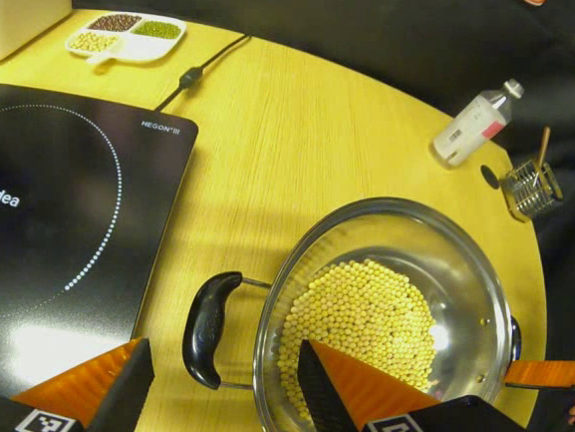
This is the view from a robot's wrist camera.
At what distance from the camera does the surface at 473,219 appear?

It's 16.7 inches away.

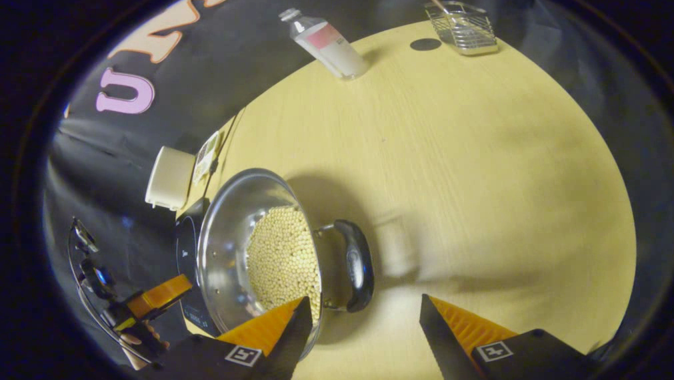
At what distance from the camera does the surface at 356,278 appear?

It's 5.3 inches away.

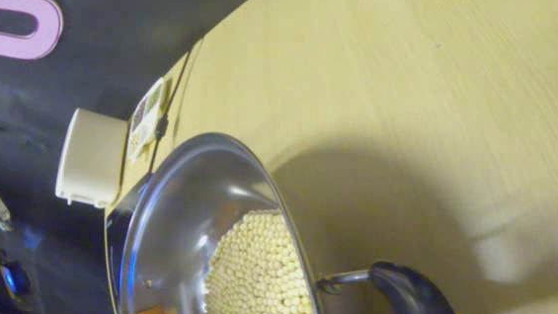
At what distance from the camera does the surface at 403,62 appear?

It's 9.8 inches away.

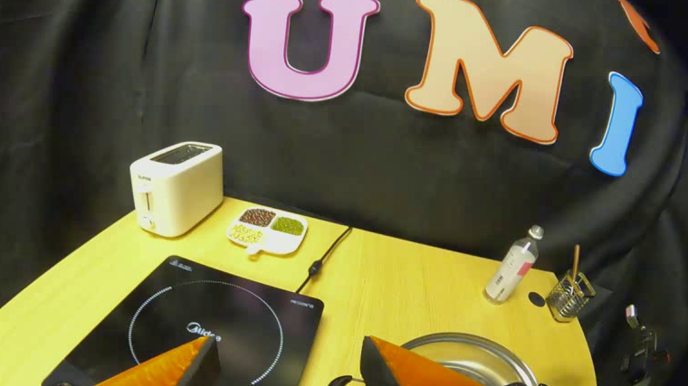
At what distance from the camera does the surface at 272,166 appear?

It's 28.7 inches away.

